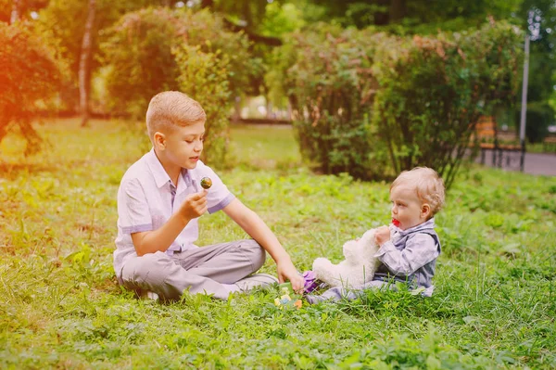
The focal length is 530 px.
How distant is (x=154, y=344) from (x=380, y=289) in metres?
1.40

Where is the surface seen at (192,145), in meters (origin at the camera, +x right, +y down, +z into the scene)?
(-0.53, -0.25, 3.29)

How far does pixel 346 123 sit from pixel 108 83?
4.79 m

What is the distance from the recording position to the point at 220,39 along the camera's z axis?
1005cm

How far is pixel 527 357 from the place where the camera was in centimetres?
265

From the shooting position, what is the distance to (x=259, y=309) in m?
3.06

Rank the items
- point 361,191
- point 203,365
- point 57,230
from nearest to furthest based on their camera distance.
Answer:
point 203,365 < point 57,230 < point 361,191

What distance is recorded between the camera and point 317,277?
362cm

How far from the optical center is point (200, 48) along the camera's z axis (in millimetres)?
9695

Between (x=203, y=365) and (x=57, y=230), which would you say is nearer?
(x=203, y=365)

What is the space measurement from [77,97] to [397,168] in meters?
32.8

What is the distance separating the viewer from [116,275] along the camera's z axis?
357 cm

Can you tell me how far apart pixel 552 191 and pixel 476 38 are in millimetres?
3536

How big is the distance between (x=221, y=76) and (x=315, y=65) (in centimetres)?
182

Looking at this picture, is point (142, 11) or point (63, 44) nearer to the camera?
point (142, 11)

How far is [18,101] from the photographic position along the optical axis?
7.97m

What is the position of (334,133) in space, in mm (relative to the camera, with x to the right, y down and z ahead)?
(949, -879, 9031)

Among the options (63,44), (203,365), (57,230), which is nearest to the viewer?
(203,365)

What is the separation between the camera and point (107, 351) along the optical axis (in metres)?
2.46

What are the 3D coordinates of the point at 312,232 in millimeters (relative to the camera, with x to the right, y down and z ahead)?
(341, 464, 5238)

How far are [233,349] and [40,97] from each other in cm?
718

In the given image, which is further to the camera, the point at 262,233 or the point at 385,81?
the point at 385,81

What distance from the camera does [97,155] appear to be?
11.3m
